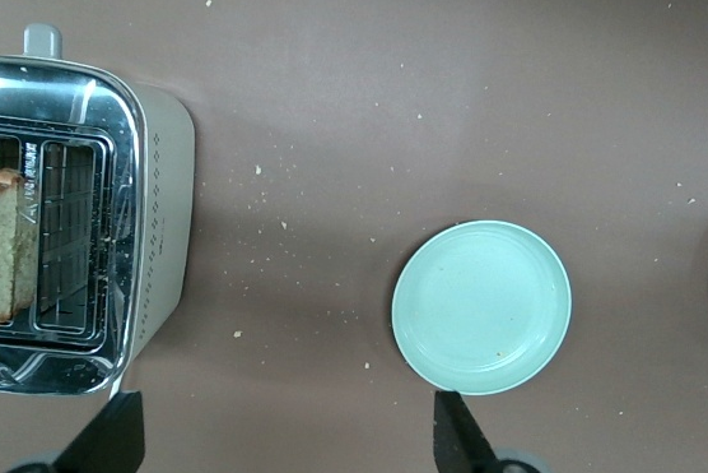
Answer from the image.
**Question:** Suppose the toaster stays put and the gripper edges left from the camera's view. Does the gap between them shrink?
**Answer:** Yes.

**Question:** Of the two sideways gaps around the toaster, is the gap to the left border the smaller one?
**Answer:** Yes.

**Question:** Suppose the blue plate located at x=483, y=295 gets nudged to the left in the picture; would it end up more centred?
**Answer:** Yes.

